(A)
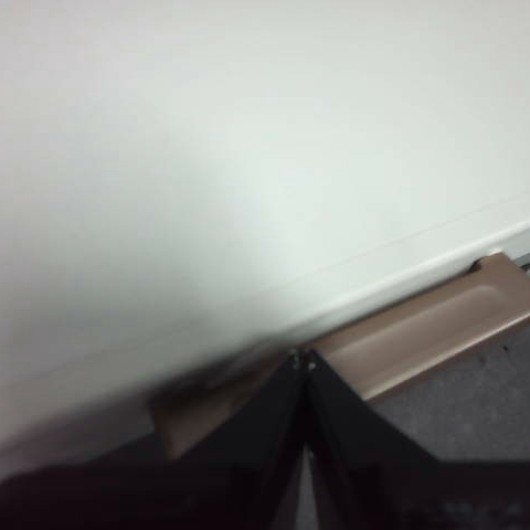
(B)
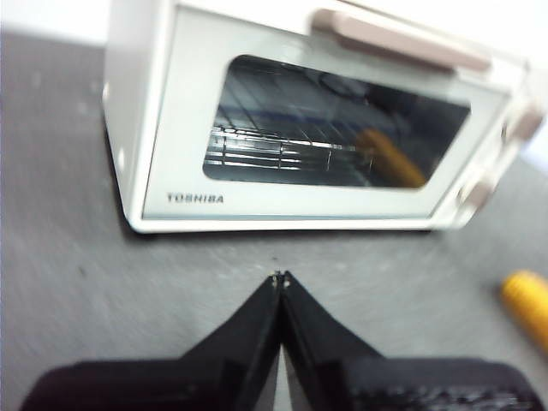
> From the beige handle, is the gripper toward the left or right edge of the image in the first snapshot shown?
left
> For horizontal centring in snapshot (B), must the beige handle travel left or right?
left
